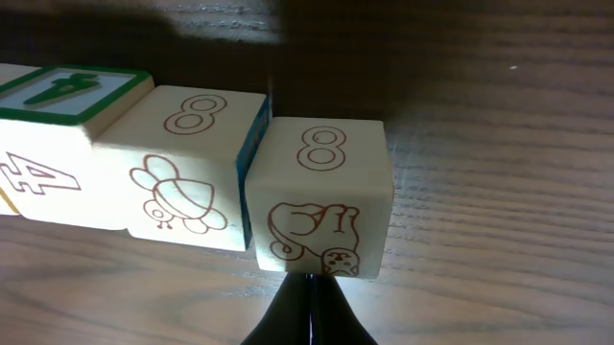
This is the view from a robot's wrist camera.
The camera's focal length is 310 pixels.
pixel (416, 245) vs the animal at (326, 230) nearer ... the animal at (326, 230)
the animal at (326, 230) distance from pixel (416, 245) ... 57 mm
nearest to cam (pixel (479, 187)|the bee at (183, 182)) ... the bee at (183, 182)
camera-to-pixel (294, 92) distance ... 81 mm
estimated 3D distance, pixel (158, 318) to the bee at (183, 182) ... 144 mm
pixel (244, 174) depth from viewpoint ... 66 mm
pixel (317, 224) camera depth ... 67 mm
depth to pixel (384, 166) ... 67 mm
